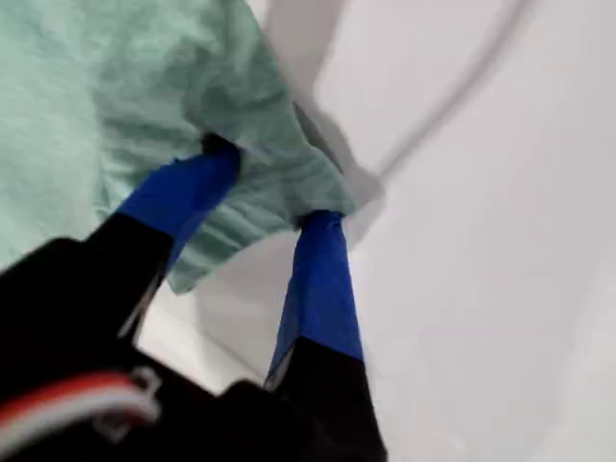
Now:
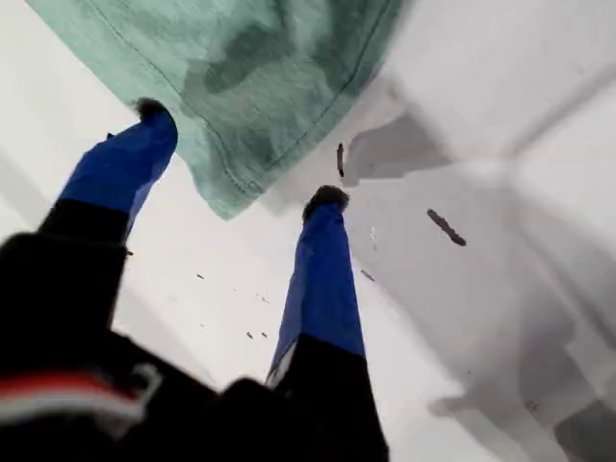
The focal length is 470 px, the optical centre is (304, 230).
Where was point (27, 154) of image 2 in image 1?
out of view
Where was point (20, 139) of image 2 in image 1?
out of view
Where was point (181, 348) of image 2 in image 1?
out of view
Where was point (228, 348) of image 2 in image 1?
out of view
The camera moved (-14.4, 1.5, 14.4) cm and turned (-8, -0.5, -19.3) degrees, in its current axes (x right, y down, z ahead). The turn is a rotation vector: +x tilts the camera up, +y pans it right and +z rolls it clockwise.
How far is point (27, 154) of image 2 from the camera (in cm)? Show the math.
Match in image 1: out of view, so can't triangulate
Estimated depth ≈ 23.5 cm
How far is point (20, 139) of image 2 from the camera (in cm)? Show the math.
Match in image 1: out of view, so can't triangulate
Estimated depth ≈ 23.0 cm
